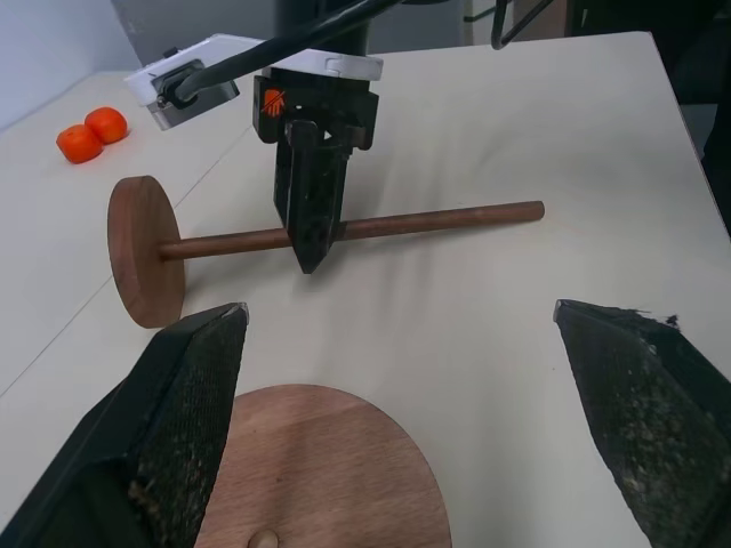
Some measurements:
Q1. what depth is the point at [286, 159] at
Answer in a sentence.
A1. The distance between the lens and the point at [286, 159] is 22.6 centimeters.

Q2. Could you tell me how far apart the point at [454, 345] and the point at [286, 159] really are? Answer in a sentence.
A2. The straight-line distance between the point at [454, 345] and the point at [286, 159] is 12.7 centimeters.

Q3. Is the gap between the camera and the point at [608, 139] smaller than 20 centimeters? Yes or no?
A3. no

